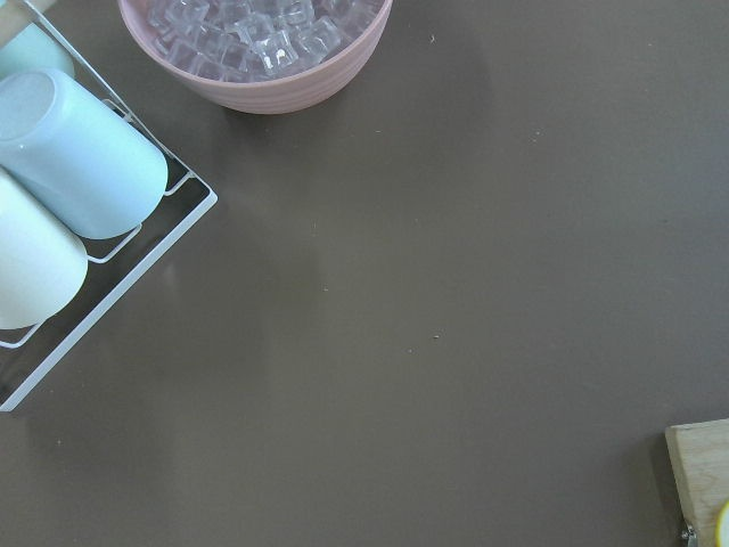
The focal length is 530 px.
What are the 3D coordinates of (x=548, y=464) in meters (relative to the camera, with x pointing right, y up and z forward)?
(0.127, -0.130, 0.367)

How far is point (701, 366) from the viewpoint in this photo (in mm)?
377

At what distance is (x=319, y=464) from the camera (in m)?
0.374

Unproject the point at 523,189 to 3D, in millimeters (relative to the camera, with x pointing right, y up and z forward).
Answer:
(124, 68, 415)

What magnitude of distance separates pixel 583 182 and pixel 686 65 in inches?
5.46

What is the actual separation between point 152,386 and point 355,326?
15.7 centimetres

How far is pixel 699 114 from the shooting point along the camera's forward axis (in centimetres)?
42.3

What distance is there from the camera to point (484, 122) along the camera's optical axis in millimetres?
430

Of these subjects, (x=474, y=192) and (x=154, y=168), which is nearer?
(x=154, y=168)

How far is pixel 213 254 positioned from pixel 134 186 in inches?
4.17

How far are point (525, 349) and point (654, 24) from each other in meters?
0.299

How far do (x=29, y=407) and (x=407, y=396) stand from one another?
28.1 centimetres

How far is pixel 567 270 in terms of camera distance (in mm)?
398

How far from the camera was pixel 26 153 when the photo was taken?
0.271 meters

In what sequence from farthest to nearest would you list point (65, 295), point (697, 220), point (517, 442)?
point (697, 220) → point (517, 442) → point (65, 295)

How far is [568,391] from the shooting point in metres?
0.377

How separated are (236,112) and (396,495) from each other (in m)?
0.325

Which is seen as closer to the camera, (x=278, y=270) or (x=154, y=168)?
(x=154, y=168)

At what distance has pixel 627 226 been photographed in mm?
404

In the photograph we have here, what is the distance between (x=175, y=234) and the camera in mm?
415

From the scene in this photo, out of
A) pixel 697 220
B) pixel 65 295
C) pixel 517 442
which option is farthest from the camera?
pixel 697 220

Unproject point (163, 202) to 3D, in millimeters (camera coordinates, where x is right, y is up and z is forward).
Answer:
(-161, 59, 423)

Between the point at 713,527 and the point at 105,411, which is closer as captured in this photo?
the point at 713,527
